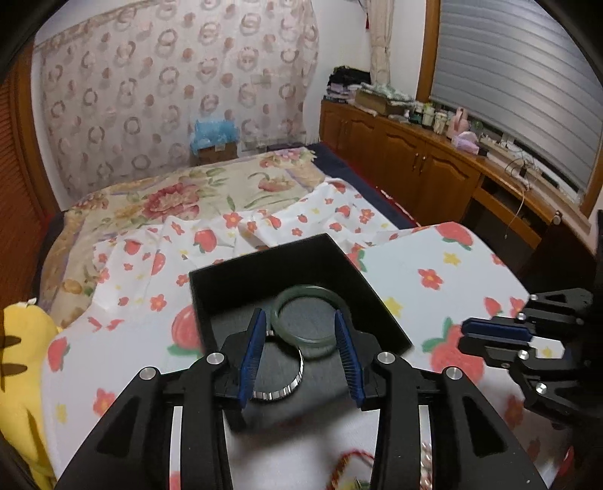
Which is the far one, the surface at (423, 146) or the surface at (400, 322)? surface at (423, 146)
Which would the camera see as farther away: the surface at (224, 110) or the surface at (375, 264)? surface at (224, 110)
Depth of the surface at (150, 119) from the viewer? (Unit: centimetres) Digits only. 123.4
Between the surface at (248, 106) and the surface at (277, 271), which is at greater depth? surface at (248, 106)
